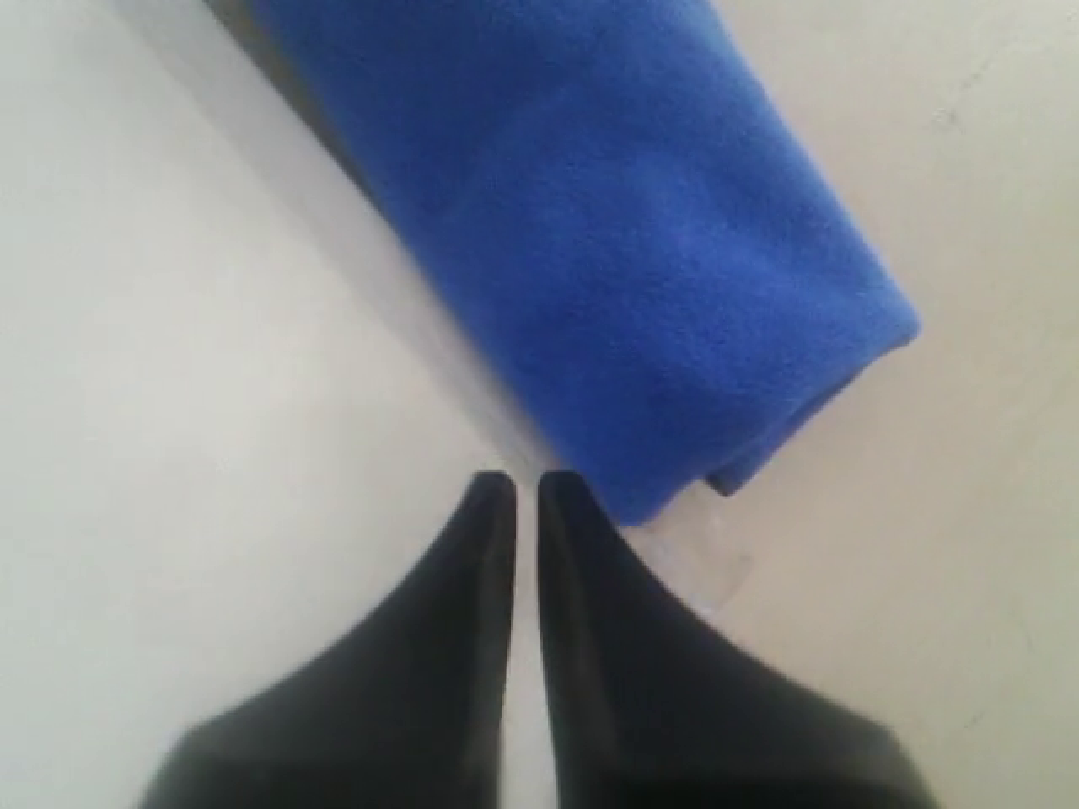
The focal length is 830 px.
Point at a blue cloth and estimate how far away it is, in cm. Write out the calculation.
Pixel: (585, 169)
Opposite edges: (435, 284), (751, 74)
Size in pixels = √((751 − 435)² + (284 − 74)²) = 379 px
Physical size ≈ 7.8 cm
Depth = focal length × physical size ÷ size in pixels = 830 × 7.8 ÷ 379 = 17.1 cm
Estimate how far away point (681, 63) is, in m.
0.164
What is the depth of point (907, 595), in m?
0.194
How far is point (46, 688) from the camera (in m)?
0.162
